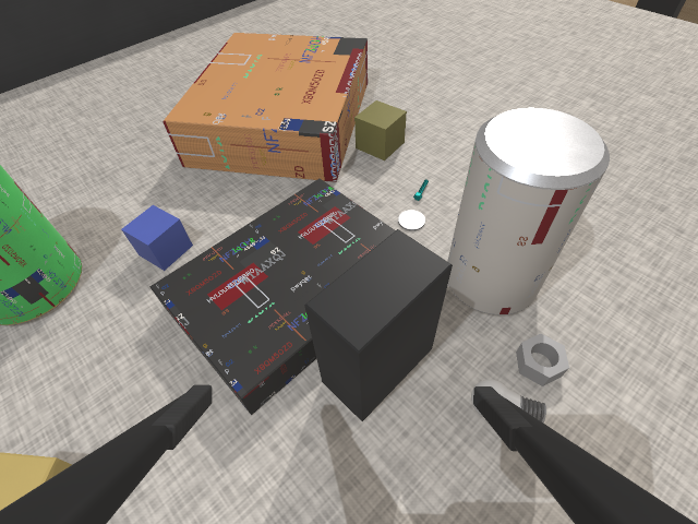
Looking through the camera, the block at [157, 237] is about 30.9 cm away.
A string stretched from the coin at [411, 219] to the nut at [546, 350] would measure 14.3 cm.
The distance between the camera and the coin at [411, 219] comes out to 34.8 cm.
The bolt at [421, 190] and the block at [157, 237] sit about 21.7 cm from each other.
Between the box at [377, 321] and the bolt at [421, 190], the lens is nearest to the box.
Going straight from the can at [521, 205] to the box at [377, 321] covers 9.5 cm.
